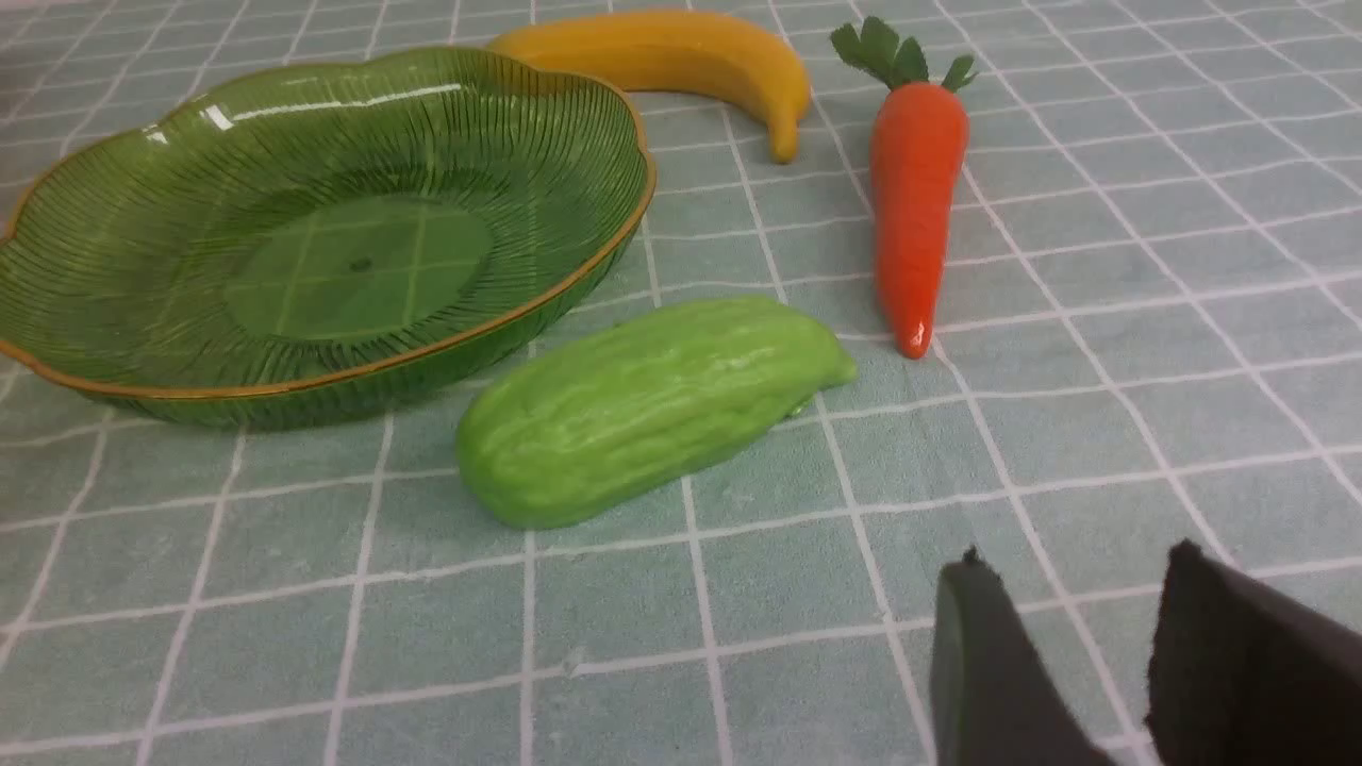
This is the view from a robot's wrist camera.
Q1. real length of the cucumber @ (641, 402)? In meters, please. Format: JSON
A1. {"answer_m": 0.117}

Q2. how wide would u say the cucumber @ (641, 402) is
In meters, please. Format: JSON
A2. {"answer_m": 0.047}

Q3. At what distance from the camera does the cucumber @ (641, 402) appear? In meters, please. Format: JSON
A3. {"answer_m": 0.266}

